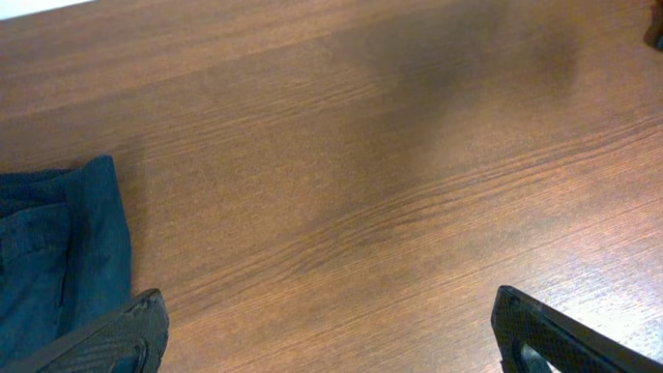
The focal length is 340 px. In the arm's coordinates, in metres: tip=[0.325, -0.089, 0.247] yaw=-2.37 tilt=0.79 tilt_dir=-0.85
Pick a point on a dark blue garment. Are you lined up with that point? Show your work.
Dark blue garment: at (65, 245)
Where the gripper would land if lowered vertically: (318, 304)
Gap right in the picture: about -0.231 m
Gap up in the picture: about 0.049 m
Picture right, in the arm's axes = (cos(yaw), sin(yaw)) = (cos(-2.37), sin(-2.37)) = (-0.717, -0.697)
Picture up, in the arm's axes = (-sin(yaw), cos(yaw)) = (0.697, -0.717)
Move = gap right * picture right + gap up * picture up = -0.231 * (-0.717, -0.697) + 0.049 * (0.697, -0.717) = (0.200, 0.126) m
New position = tip + move = (0.325, -0.089) + (0.200, 0.126) = (0.525, 0.037) m
Length of the move = sqrt(0.200^2 + 0.126^2) = 0.236 m
Lined up (within 0.02 m)? 0.236 >= 0.02, so no
